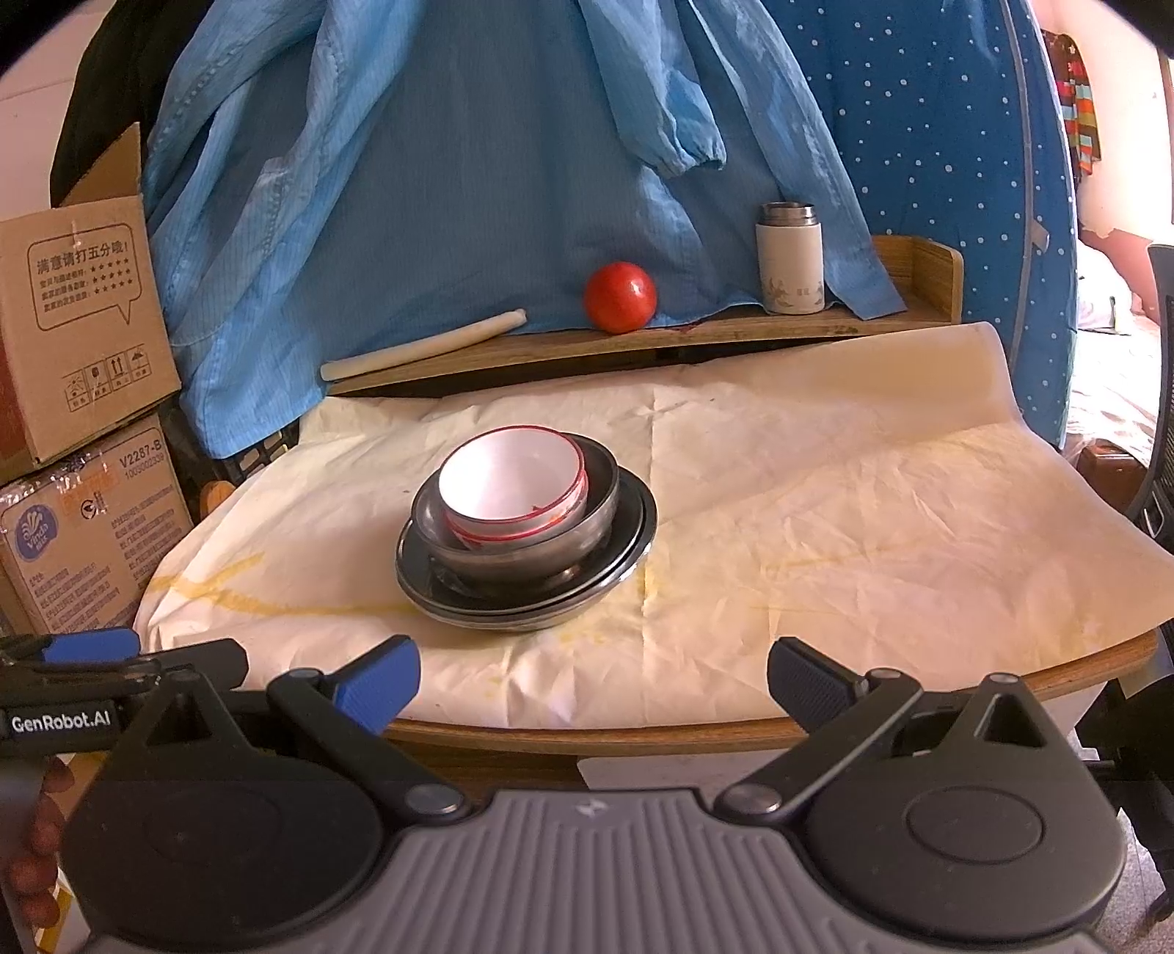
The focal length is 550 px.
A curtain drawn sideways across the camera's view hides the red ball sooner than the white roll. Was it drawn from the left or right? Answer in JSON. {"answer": "right"}
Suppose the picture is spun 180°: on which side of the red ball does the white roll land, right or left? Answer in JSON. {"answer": "right"}
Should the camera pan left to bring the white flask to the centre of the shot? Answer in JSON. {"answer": "no"}
